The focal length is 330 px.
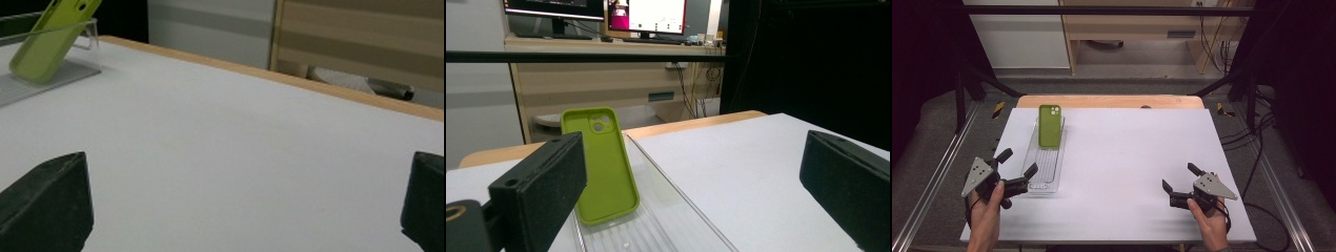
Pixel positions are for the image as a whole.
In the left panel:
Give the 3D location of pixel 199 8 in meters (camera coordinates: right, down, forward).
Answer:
(-0.112, -0.573, 1.636)

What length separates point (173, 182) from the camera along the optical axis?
0.856 feet

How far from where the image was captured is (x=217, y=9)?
1590mm

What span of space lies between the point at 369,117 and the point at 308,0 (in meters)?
1.16

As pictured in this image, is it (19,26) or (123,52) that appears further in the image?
(123,52)

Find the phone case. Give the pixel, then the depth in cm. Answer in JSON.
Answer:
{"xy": [55, 32], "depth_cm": 40.0}

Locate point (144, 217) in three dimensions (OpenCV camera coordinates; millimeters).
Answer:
(-54, 64, 226)

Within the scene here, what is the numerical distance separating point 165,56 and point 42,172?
0.49 meters

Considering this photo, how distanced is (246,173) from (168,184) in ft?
0.21

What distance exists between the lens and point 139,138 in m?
0.32

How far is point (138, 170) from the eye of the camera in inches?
10.79

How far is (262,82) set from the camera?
463 millimetres

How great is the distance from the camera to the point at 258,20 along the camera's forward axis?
1505 millimetres

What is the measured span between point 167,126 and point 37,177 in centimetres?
27.0

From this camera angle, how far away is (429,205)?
8.3 cm

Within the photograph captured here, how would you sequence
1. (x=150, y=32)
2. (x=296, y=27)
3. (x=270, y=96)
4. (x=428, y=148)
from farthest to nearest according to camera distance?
(x=150, y=32), (x=296, y=27), (x=270, y=96), (x=428, y=148)

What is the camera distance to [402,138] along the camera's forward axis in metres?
0.34

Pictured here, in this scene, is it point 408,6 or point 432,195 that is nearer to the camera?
point 432,195
